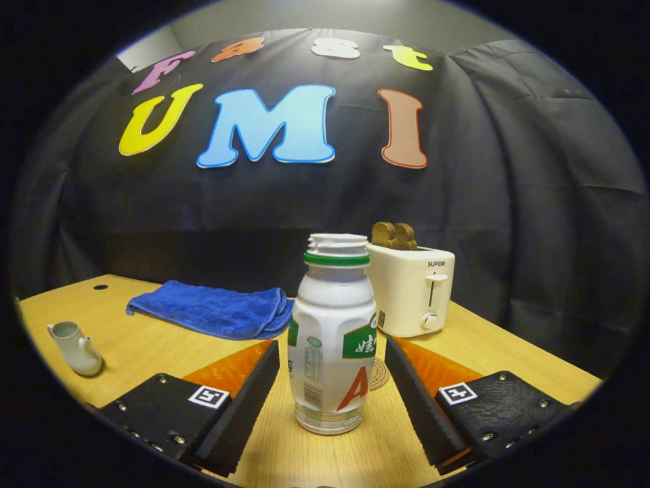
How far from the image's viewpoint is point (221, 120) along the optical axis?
434mm

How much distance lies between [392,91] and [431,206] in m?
0.429

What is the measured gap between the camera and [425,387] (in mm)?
74

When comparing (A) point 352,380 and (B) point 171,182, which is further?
(B) point 171,182

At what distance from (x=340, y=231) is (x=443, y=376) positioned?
43.7cm

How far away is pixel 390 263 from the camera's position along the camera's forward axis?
305mm

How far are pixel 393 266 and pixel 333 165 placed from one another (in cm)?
31.6

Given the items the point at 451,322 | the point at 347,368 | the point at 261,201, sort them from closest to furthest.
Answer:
the point at 347,368 → the point at 451,322 → the point at 261,201

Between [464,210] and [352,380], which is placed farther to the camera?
[464,210]

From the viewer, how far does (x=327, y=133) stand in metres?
0.469

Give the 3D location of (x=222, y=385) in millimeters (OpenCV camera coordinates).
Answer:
(-52, 79, 77)

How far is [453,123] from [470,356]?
71.3cm

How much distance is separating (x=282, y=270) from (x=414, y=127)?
0.578 metres

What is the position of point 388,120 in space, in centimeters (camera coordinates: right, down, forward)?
(17.2, -38.8, 48.7)

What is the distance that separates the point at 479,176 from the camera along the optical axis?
50.0 cm

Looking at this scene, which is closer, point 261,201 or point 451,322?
point 451,322

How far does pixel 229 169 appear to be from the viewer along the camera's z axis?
1.492 ft

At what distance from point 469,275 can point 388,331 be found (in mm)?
390

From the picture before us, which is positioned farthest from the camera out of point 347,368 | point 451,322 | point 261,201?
point 261,201

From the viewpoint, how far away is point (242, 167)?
45.7cm

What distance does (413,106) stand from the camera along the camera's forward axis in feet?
1.616

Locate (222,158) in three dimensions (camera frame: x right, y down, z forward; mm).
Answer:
(-250, -238, 447)

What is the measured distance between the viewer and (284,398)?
0.556ft
